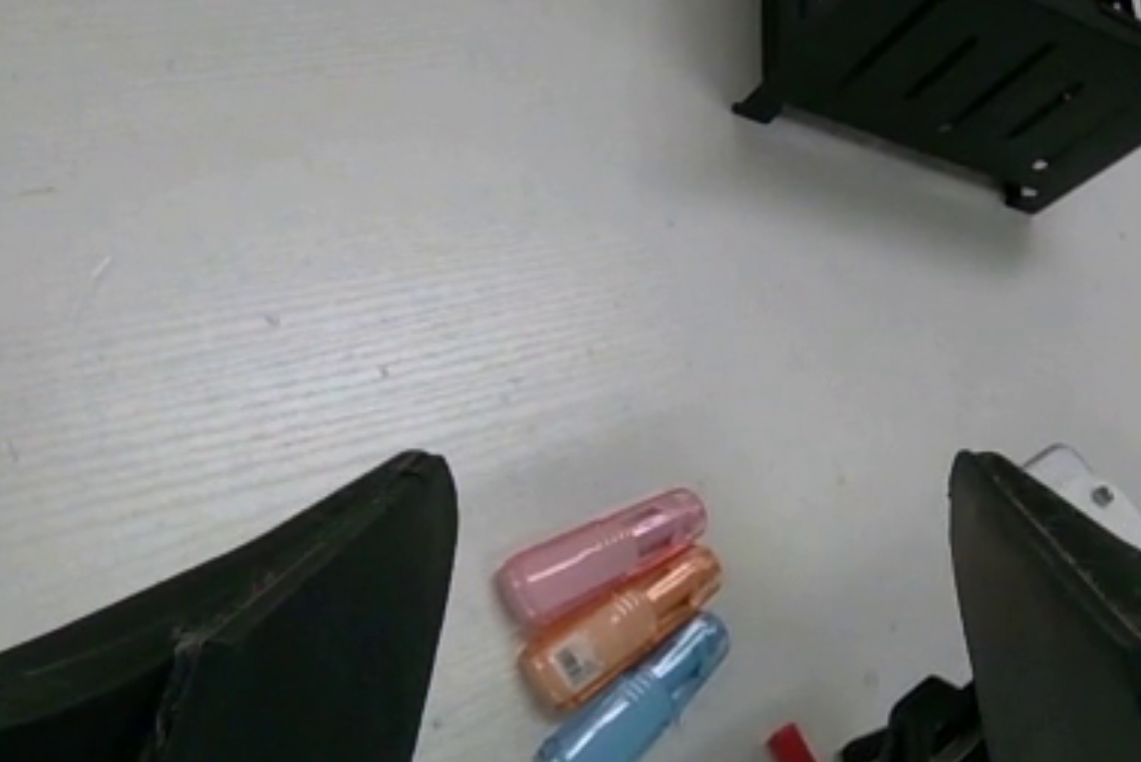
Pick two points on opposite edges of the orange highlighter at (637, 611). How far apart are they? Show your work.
Real span: about 8.5 cm
Edge pixels: (533, 690), (714, 554)
Span in pixels = sqrt((714 - 533)^2 + (690 - 554)^2) = 226 px
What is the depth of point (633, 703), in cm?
40.5
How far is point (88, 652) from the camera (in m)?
0.083
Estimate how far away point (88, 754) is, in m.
0.067
